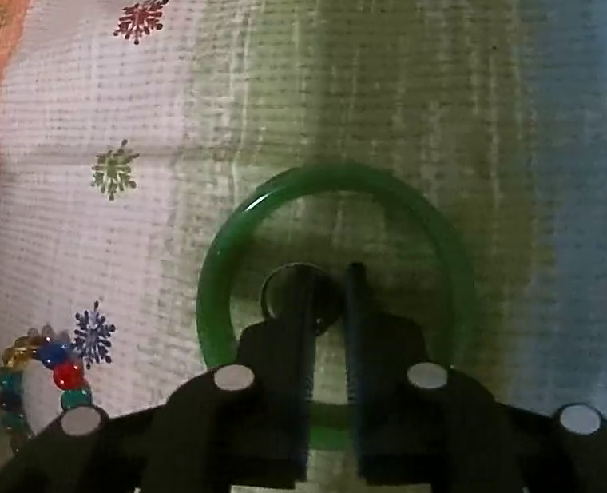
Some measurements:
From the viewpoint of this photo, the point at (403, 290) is 119 mm away.
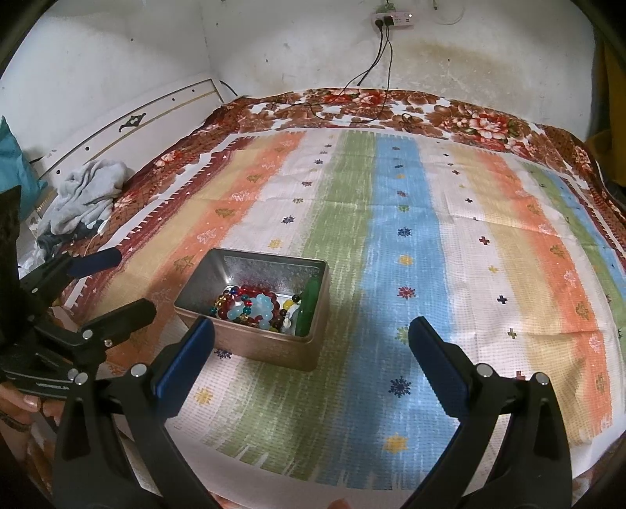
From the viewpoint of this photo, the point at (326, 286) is 234 mm away.
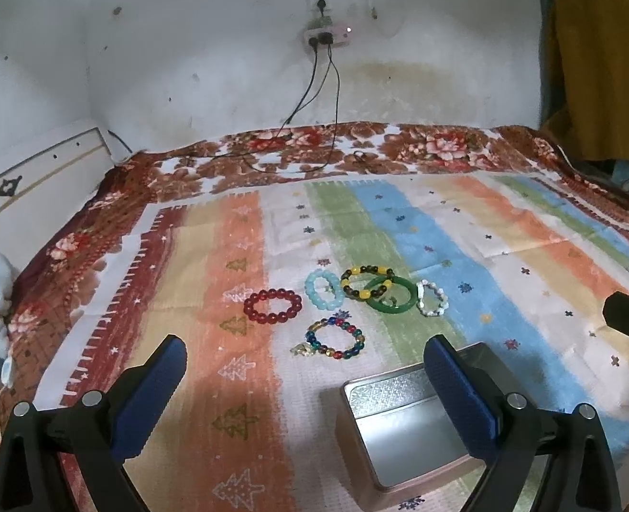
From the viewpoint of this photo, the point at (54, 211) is 619 mm away.
